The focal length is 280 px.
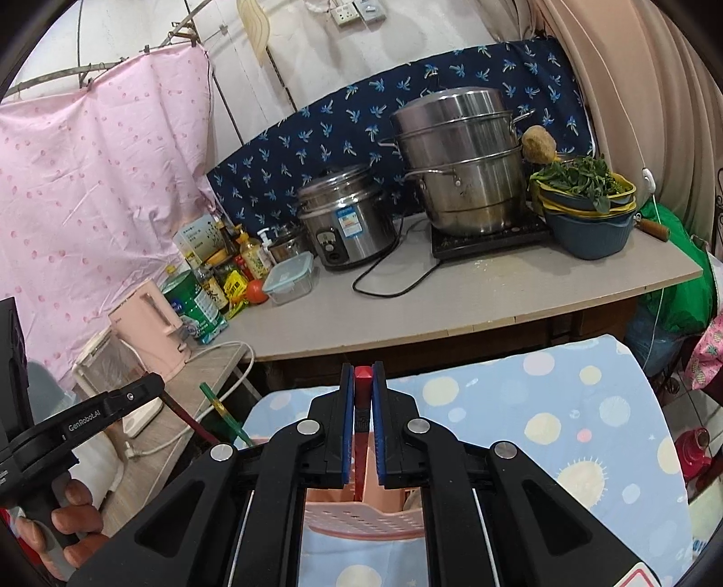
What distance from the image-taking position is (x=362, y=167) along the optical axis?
692 millimetres

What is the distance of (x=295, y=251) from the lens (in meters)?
0.95

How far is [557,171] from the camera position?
0.39 metres

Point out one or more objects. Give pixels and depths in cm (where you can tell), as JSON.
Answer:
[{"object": "green chopstick", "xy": [224, 416], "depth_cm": 23.5}, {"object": "bright red chopstick", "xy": [359, 434]}]

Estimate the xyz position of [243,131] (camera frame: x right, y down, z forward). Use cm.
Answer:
(-50.7, -72.8, 94.5)

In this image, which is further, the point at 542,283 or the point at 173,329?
the point at 173,329

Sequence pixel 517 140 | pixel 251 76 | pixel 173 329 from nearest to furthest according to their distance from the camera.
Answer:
pixel 517 140, pixel 173 329, pixel 251 76

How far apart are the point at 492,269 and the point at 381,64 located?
824mm

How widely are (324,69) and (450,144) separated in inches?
27.68

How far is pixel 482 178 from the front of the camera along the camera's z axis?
0.48m

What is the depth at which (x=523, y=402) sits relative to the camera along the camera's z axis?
12.03 inches

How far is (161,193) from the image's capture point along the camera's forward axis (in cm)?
77.8

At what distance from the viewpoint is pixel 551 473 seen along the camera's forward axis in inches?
8.31

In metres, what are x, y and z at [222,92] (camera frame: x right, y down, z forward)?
(-0.611, -0.914, 0.840)

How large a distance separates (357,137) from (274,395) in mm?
801

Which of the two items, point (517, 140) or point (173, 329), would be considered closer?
point (517, 140)

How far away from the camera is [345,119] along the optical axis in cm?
77.5

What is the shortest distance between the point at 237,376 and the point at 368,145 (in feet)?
2.59
